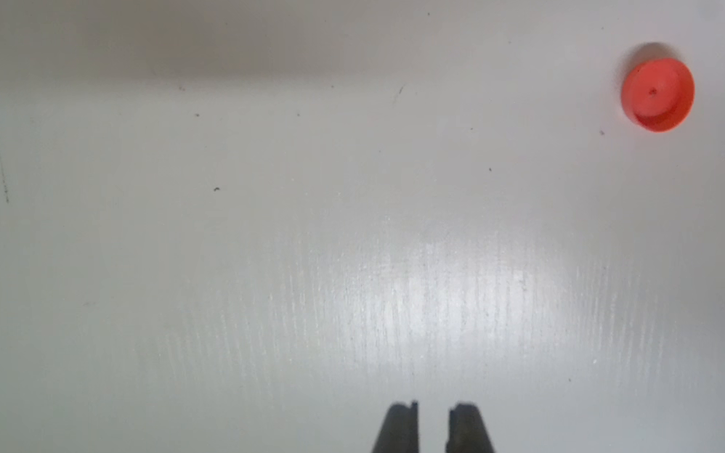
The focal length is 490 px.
Can you estimate how far the surface at (277, 418) is from the surface at (135, 7) (millimeters)? A rough figure will do.
Answer:
about 156 mm
Need depth of the surface at (184, 88) from the camera. I need it in millimeters. A rough figure will do.
Answer:
about 175 mm
What's the camera's distance to the surface at (78, 451) (millimeters)? A rough figure will do.
Answer:
about 224 mm
How much distance lies between the surface at (78, 451) and the surface at (534, 267), point to point (millimeters)? A rough figure will do.
Answer:
about 193 mm
how much further is the surface at (101, 351) than the surface at (135, 7) from the cam
I need it in millimeters. A rough figure will do.
Answer:
about 43 mm
What distance is the surface at (277, 418) from the camera at (millimeters)? A rough figure will do.
Answer:
about 219 mm
